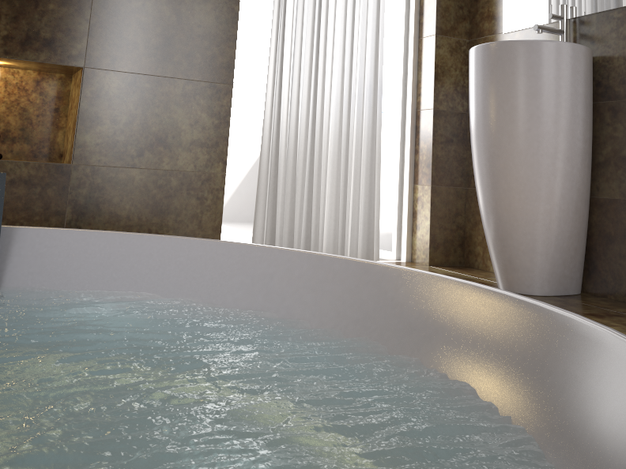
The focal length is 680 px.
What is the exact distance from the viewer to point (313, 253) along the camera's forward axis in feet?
5.02

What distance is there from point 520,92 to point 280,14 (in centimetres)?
104

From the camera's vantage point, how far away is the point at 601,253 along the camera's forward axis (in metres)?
2.63

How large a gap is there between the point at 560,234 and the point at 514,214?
17 cm

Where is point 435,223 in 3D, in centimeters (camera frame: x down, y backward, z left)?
(-6, -324, -56)

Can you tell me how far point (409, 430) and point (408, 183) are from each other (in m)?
2.48

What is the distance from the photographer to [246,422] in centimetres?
90

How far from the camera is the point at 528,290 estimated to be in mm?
2562

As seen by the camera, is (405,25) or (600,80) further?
(405,25)

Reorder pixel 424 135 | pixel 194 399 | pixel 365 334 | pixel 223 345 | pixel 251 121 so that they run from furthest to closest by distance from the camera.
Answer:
pixel 251 121, pixel 424 135, pixel 365 334, pixel 223 345, pixel 194 399

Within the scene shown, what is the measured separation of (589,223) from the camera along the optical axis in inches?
105

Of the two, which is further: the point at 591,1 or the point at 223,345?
the point at 591,1

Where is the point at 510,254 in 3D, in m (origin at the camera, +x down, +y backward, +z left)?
(0.07, -2.55, -0.71)

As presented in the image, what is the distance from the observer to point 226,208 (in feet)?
17.7

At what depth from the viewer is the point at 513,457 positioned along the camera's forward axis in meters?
0.85

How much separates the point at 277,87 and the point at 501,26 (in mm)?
1113

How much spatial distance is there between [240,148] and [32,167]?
3007 mm

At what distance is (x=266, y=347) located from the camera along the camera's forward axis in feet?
4.09

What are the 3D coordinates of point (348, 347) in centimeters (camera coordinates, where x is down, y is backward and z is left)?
(18, -126, -6)

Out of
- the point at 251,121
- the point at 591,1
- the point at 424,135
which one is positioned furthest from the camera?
the point at 251,121

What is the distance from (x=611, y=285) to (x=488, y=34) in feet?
4.03

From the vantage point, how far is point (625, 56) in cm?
246

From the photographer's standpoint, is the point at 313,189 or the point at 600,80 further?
the point at 313,189
